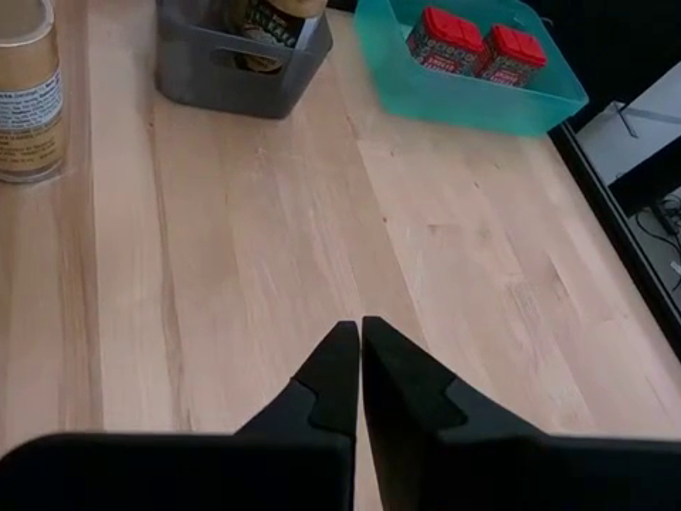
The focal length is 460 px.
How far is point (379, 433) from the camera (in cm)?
8.4
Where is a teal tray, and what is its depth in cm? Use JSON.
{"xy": [427, 94], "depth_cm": 47.6}
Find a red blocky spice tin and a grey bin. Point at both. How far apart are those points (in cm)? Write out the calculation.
Red blocky spice tin: at (446, 43), depth ≈ 47.2 cm
Grey bin: at (200, 78), depth ≈ 37.0 cm
Offset across the image ≈ 23.9 cm
Depth offset = 47.2 − 37.0 = 10.2 cm
Straight-line distance = √(offset across the image² + depth offset²) = √(23.9² + 10.2²) = 26.0 cm
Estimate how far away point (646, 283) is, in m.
0.501
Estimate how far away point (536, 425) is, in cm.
36.7
